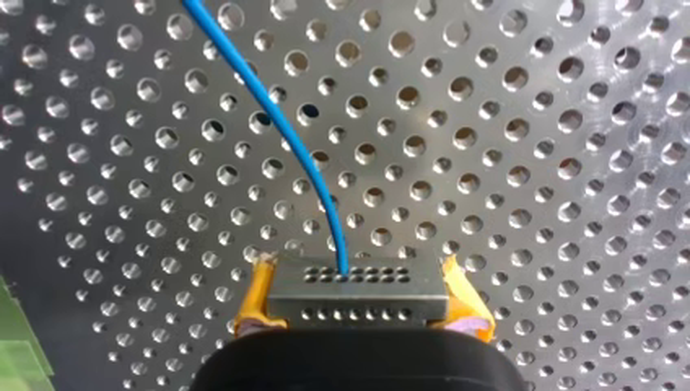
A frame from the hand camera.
Q1. What is the depth value of pixel [236, 215]?
[1] 0.05 m
[2] 0.22 m
[3] 0.10 m
A1. [2]

Q2. What is the depth value of pixel [554, 282]?
[1] 0.42 m
[2] 0.23 m
A2. [2]

Q3. What is the depth value of pixel [197, 196]?
[1] 0.11 m
[2] 0.21 m
[3] 0.15 m
[4] 0.08 m
A3. [2]

Q4. What is the depth value of pixel [233, 39]?
[1] 0.18 m
[2] 0.33 m
[3] 0.59 m
[4] 0.10 m
A4. [1]

Q5. What is the depth value of pixel [674, 35]?
[1] 0.18 m
[2] 0.29 m
A5. [1]

